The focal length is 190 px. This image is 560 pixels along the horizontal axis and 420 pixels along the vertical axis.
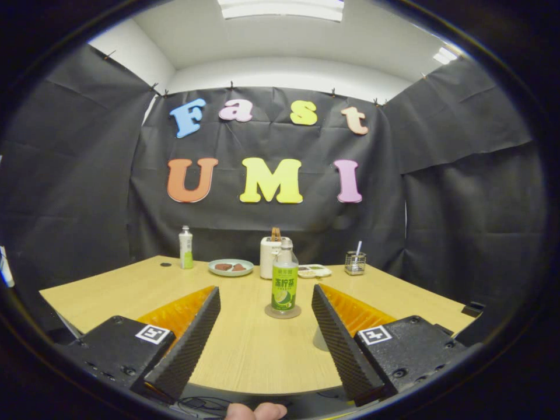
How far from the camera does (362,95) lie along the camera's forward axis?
121.7cm

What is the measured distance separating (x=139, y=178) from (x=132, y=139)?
319mm

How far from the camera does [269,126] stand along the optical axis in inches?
42.85

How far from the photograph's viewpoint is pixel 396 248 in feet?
3.383

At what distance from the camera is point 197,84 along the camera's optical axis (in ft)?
3.571

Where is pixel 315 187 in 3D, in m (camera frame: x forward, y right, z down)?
(1.056, 0.206, -0.147)

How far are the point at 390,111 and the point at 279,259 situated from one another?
156.6 cm

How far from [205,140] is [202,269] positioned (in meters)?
0.873

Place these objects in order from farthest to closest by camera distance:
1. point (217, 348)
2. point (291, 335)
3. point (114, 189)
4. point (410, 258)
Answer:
1. point (410, 258)
2. point (114, 189)
3. point (291, 335)
4. point (217, 348)

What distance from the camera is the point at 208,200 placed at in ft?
3.263

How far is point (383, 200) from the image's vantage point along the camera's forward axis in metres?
1.071

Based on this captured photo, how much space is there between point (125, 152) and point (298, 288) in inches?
48.57

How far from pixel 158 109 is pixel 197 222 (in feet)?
3.361

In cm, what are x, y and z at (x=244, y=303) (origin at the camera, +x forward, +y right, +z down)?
(43.5, -8.9, 28.3)

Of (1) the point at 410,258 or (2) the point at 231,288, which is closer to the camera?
(2) the point at 231,288

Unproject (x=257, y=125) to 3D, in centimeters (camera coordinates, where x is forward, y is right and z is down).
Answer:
(108.2, -13.3, -61.9)

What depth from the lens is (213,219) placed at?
3.210 ft

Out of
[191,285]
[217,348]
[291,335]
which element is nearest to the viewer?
[217,348]

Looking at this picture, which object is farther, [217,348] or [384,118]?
[384,118]

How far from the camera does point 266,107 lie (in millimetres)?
1100

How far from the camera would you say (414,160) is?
3.188 feet

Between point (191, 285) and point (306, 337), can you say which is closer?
point (306, 337)

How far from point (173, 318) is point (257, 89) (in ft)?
4.927
